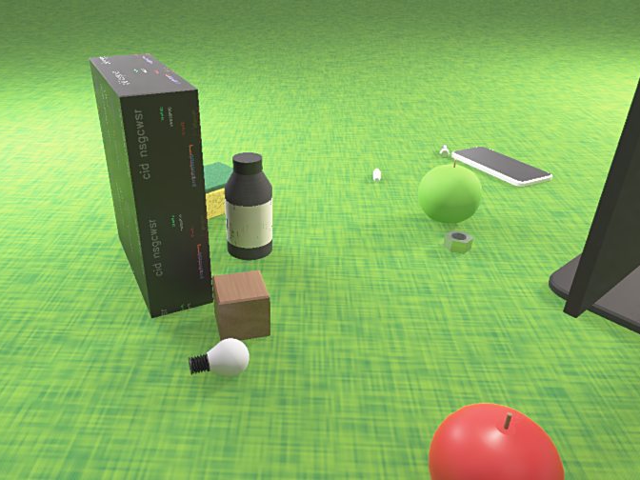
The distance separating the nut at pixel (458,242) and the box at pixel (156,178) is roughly 32.9 cm.
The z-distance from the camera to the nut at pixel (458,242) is 57.4 cm.
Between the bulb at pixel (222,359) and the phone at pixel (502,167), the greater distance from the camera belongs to the phone.
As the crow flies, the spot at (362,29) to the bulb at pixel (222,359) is 203.7 cm.
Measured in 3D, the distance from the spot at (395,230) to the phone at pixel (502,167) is 26.6 cm.
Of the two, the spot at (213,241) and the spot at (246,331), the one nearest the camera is the spot at (246,331).
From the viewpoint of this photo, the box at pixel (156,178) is 39.9 cm away.
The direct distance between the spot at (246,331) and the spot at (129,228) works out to 14.8 cm.
